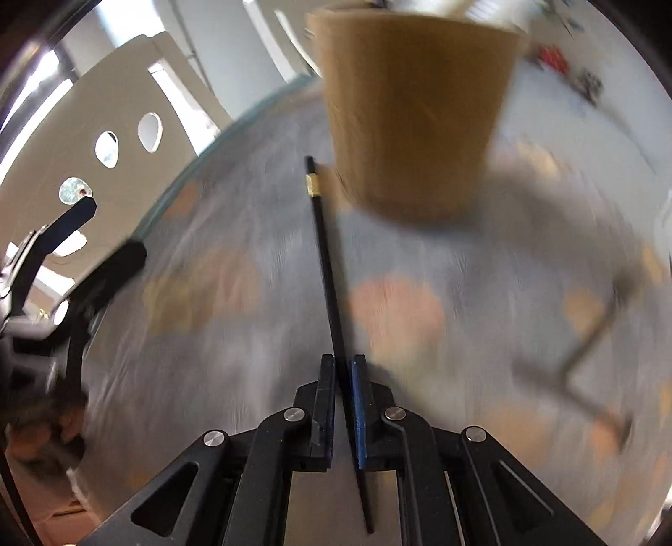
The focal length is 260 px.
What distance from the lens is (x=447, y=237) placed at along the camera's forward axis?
139mm

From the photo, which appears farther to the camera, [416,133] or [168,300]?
[168,300]

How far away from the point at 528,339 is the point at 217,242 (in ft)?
0.649

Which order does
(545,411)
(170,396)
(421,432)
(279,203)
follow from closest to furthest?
(421,432) < (545,411) < (170,396) < (279,203)

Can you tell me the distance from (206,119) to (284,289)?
0.314 meters

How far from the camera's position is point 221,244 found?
0.494 feet

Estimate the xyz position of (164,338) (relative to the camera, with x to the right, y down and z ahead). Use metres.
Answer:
(-0.111, 0.025, 0.136)

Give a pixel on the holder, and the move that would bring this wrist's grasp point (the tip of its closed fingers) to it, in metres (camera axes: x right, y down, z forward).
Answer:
[414,114], offset (0.028, -0.107, -0.052)

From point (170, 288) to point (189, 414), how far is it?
0.081 metres

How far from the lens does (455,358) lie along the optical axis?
118mm

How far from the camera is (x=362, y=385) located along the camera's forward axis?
0.095 meters

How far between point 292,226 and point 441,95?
0.111 metres

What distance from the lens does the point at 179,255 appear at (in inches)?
5.98

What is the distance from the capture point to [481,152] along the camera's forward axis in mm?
97

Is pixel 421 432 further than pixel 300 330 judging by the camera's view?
No

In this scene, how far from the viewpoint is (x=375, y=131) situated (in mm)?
91

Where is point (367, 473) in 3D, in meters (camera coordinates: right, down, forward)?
(0.014, 0.085, 0.104)

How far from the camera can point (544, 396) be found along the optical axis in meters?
0.104
